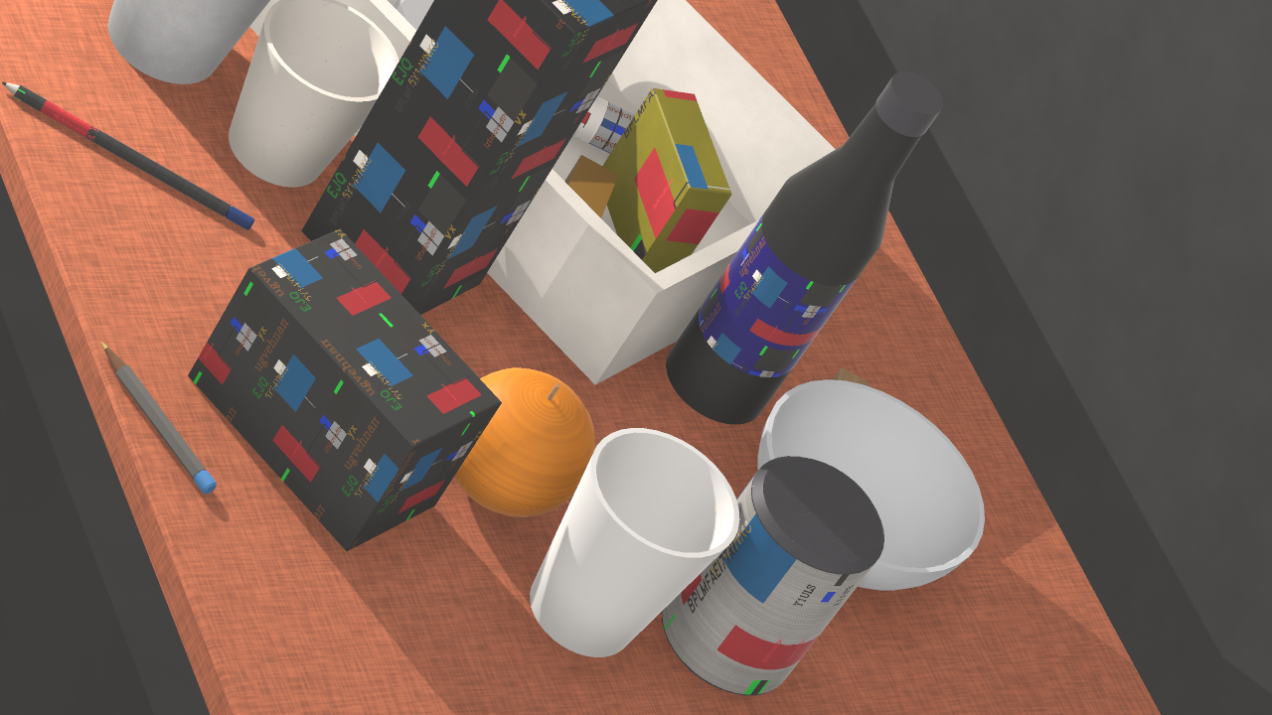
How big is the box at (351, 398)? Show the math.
Actual span ≈ 14.9 cm
Endpoints: (241, 280), (441, 495)
Span in the image = √((441 - 241)² + (495 - 280)²) = 294 px
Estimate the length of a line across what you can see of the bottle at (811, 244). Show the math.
Actual span ≈ 6.0 cm
Endpoints: (764, 211), (857, 277)
Span in the image = √((857 - 764)² + (277 - 211)²) = 114 px
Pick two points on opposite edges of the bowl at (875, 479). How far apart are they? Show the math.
Actual span ≈ 12.7 cm
Endpoints: (796, 386), (951, 569)
Span in the image = √((951 - 796)² + (569 - 386)²) = 240 px
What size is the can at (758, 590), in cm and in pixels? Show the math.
Actual span ≈ 12.7 cm
Endpoints: (694, 674), (847, 477)
Span in the image = √((847 - 694)² + (674 - 477)²) = 249 px
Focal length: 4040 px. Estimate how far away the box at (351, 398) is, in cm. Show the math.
Depth = focal length · actual span / span in the image = 4040 · 14.9 / 294 = 204.7 cm
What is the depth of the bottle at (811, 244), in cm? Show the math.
Depth = focal length · actual span / span in the image = 4040 · 6.0 / 114 = 212.6 cm
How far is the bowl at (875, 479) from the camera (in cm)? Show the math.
Depth = focal length · actual span / span in the image = 4040 · 12.7 / 240 = 213.8 cm
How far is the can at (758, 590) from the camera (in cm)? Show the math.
Depth = focal length · actual span / span in the image = 4040 · 12.7 / 249 = 206.1 cm
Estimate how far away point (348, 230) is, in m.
2.110
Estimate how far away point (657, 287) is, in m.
2.112
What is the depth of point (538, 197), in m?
2.137
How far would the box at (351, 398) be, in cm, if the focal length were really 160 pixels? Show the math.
Depth = focal length · actual span / span in the image = 160 · 14.9 / 294 = 8.1 cm
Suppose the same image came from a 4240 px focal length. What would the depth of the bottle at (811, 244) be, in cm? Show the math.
Depth = focal length · actual span / span in the image = 4240 · 6.0 / 114 = 223.2 cm
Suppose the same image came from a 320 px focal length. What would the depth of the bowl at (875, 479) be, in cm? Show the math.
Depth = focal length · actual span / span in the image = 320 · 12.7 / 240 = 16.9 cm
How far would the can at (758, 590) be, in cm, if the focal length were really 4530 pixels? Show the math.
Depth = focal length · actual span / span in the image = 4530 · 12.7 / 249 = 231.0 cm
